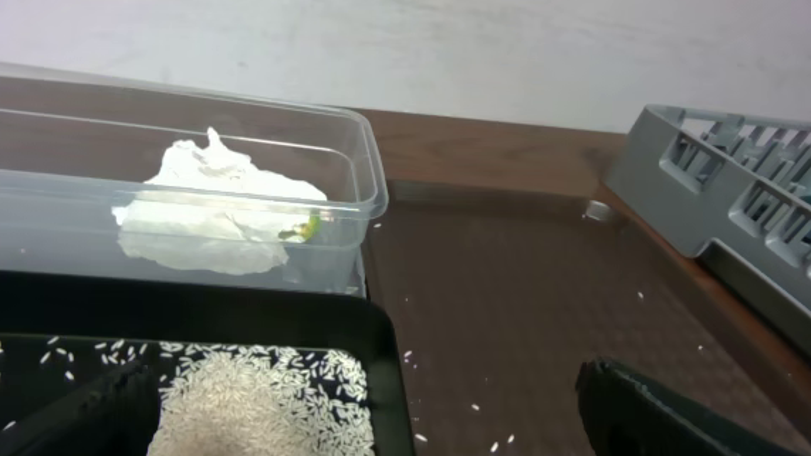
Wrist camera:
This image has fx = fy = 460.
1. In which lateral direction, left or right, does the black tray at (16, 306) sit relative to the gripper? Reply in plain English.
Relative to my fingers, the black tray at (16, 306) is on my left.
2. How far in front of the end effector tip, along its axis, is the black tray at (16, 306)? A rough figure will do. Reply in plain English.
The along-axis distance from the fingertips to the black tray at (16, 306) works out to 5 in.
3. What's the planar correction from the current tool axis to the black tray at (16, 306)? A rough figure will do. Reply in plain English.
The sideways and vertical offset from the gripper's axis to the black tray at (16, 306) is 8 in to the left and 3 in down.
